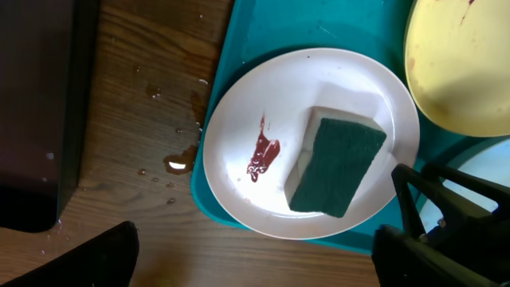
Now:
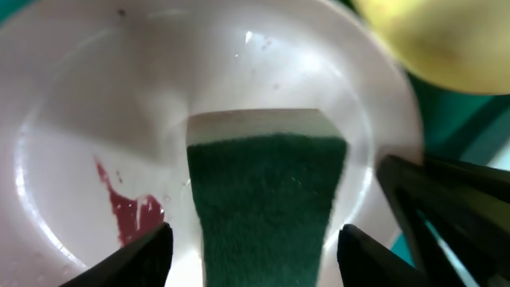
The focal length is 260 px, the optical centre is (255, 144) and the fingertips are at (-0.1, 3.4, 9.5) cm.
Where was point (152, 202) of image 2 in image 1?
[277, 144]
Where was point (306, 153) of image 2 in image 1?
[368, 135]
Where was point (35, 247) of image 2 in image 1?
[216, 149]
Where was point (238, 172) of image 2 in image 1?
[339, 134]
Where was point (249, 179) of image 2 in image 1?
[342, 138]
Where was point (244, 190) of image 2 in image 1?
[338, 142]
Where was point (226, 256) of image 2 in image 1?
[316, 173]
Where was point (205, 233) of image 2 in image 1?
[312, 160]
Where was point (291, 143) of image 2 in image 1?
[363, 129]
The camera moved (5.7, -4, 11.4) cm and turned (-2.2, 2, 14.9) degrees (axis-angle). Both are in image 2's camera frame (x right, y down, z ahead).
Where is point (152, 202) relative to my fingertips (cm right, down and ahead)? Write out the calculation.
Same point in image 1: (277, 144)
Lens distortion: small
With the camera's turn undone = (277, 144) rotated by (2.2, -2, -14.9) degrees = (266, 130)
Shift in x = 266 − 152 = 114 px
Pixels from centre = 266 − 255 = 11 px
Depth = (focal length × move right − pixels from centre × move ahead) ÷ shift = (260 × 5.7 − 11 × 11.4) ÷ 114 = (1482 − 125.4) ÷ 114 = 1356.6 ÷ 114 = 11.9 cm
Right of the camera = (x − centre x) × depth ÷ focal length = (152 − 255) × 11.9 ÷ 260 = -4.7 cm
Down from the camera = (y − centre y) × depth ÷ focal length = (202 − 144) × 11.9 ÷ 260 = 2.7 cm
From the fingertips = (right, down, depth) − fingertips = (-4.7, 2.7, 11.9) − (-0.1, 3.4, 9.5) = (-4.6, -0.7, 2.4) cm
Would the fingertips close on that exact spot? no
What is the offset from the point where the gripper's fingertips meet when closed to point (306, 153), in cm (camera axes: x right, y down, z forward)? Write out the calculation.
Same point in image 1: (368, 135)
Lens distortion: small
With the camera's turn undone = (368, 135) rotated by (2.2, -2, -14.9) degrees = (351, 98)
Shift in y = 98 − 153 = -55 px
Pixels from centre = 98 − 144 = -46 px
Depth = (focal length × move down − pixels from centre × move ahead) ÷ shift = (260 × (-4) − (-46) × 11.4) ÷ (-55) = (-1040 − (-524.4)) ÷ (-55) = -515.6 ÷ (-55) = 9.4 cm
Right of the camera = (x − centre x) × depth ÷ focal length = (306 − 255) × 9.4 ÷ 260 = 1.8 cm
Down from the camera = (y − centre y) × depth ÷ focal length = (153 − 144) × 9.4 ÷ 260 = 0.3 cm
From the fingertips = (right, down, depth) − fingertips = (1.8, 0.3, 9.4) − (-0.1, 3.4, 9.5) = (1.9, -3.1, -0.1) cm
Would the fingertips close on that exact spot? no
